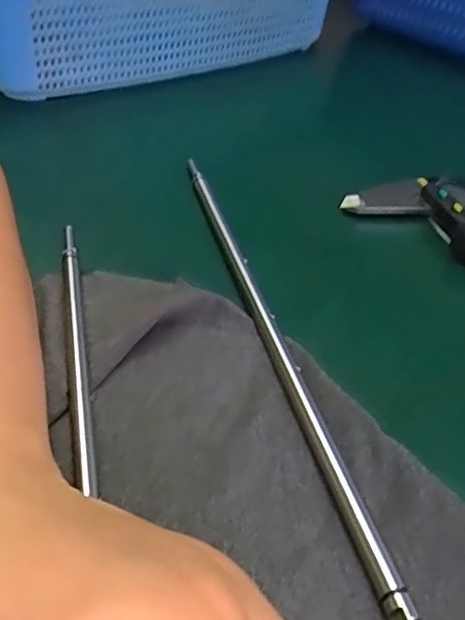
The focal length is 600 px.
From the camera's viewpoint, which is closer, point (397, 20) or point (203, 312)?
point (203, 312)

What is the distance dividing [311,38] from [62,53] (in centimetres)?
20.5

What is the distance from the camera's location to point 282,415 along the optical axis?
0.21 m

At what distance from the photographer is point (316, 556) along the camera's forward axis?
17.6cm

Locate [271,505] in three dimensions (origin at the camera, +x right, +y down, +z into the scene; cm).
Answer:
(1.2, 6.0, 18.9)

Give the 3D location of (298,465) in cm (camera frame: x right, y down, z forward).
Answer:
(2.1, 5.1, 20.0)

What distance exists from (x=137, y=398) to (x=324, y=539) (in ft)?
0.26

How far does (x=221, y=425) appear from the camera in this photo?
213 mm

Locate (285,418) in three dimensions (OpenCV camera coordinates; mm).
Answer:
(18, 38, 213)

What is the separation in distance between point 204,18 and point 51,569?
388 millimetres

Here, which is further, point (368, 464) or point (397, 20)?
point (397, 20)

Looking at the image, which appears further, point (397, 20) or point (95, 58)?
point (397, 20)

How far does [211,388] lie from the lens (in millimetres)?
223

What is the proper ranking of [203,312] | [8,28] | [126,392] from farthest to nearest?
[8,28] → [203,312] → [126,392]

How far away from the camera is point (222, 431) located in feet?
0.69

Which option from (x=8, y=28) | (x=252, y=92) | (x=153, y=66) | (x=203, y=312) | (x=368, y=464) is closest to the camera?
(x=368, y=464)

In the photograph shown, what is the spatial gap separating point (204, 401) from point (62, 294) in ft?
0.26

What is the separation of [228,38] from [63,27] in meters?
0.12

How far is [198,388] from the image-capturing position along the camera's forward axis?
0.730 feet

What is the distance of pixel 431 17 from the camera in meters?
0.47

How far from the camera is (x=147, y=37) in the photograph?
1.310ft

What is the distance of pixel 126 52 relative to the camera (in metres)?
0.40

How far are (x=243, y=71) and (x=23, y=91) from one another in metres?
0.17
